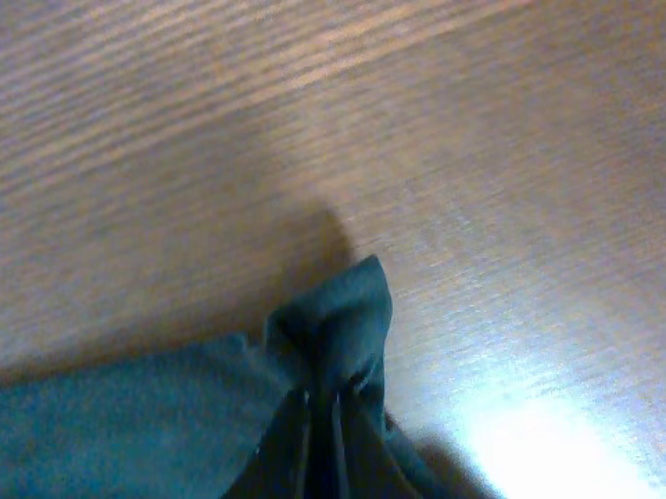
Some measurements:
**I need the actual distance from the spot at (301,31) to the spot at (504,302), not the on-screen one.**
0.083 m

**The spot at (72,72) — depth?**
0.107 m

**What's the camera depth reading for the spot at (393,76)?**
0.109 m

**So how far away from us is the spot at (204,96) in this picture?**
0.108 m

